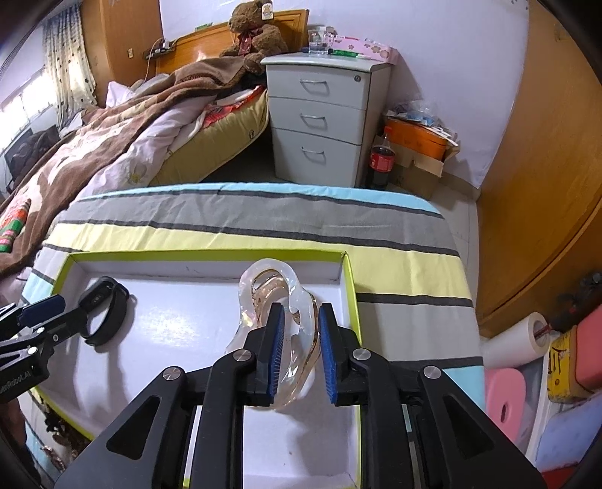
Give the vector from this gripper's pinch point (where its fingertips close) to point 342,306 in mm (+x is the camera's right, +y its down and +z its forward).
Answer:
(29, 1, 29)

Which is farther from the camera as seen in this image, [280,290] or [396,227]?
[396,227]

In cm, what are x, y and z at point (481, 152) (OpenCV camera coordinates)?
(91.9, -50.6, 81.8)

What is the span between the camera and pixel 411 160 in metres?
0.84

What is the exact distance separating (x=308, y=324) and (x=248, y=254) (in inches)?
2.58

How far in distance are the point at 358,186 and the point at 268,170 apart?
436 millimetres

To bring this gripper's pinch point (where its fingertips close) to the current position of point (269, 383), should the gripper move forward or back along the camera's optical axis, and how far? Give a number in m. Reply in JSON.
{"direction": "back", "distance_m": 0.062}

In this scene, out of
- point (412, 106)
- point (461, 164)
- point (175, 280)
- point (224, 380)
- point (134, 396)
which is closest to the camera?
point (224, 380)

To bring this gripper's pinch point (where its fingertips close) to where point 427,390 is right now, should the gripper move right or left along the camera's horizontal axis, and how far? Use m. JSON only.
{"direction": "right", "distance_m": 0.040}

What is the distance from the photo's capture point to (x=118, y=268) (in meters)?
0.17

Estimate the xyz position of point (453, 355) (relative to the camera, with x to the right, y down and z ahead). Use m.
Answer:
(0.113, 0.076, 0.131)

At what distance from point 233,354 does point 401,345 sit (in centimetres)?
11.7

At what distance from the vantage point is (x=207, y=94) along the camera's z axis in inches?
25.90

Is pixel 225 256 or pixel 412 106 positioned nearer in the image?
pixel 225 256

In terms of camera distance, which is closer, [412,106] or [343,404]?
[343,404]

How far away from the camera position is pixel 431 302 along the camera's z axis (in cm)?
15.8

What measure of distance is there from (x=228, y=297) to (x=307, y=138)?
0.82 meters

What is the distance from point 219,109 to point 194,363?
0.85 meters

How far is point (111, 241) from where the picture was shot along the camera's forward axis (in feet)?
0.66

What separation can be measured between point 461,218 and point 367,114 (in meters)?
0.67

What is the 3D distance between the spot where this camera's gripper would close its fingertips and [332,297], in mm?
41

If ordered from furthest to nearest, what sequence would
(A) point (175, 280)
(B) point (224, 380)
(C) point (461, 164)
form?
(C) point (461, 164) → (A) point (175, 280) → (B) point (224, 380)

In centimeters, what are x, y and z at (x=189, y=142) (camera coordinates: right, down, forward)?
(-34.7, -34.7, 61.5)

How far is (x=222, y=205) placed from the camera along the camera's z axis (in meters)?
0.23

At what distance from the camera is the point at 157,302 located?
0.16 metres

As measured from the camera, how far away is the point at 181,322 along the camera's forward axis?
5.90 inches

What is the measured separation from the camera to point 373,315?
0.16 meters
